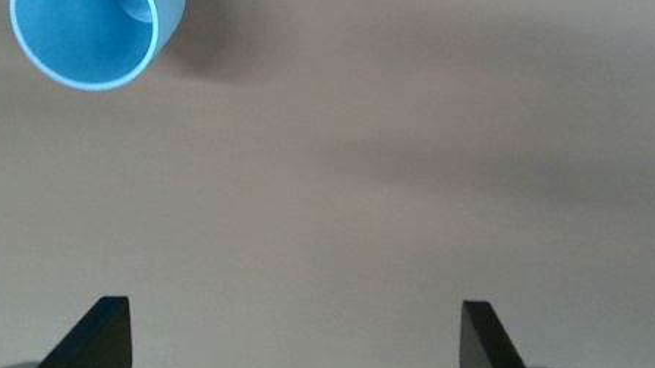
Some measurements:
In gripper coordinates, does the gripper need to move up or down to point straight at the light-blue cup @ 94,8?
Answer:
up
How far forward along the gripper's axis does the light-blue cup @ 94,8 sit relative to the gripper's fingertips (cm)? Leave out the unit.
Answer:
22.1
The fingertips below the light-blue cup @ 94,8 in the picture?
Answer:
yes
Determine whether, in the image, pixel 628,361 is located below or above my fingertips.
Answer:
below
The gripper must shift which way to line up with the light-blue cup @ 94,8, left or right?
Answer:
left
